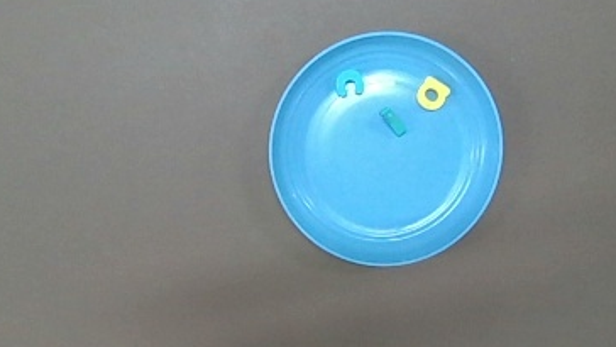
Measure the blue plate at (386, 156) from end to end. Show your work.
Real size ~ 19.5 cm
Opposite edges: (269, 148), (501, 148)
Size in the image = 501 - 269 = 232 px
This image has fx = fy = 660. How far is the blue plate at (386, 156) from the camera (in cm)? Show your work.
Distance = focal length * real size / size in the image = 660 * 19.5 / 232 = 55.5 cm
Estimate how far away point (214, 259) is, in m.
0.592
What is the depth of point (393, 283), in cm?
59.5
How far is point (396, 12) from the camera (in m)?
0.555
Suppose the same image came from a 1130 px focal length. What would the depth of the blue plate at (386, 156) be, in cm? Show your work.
Distance = focal length * real size / size in the image = 1130 * 19.5 / 232 = 95.0 cm
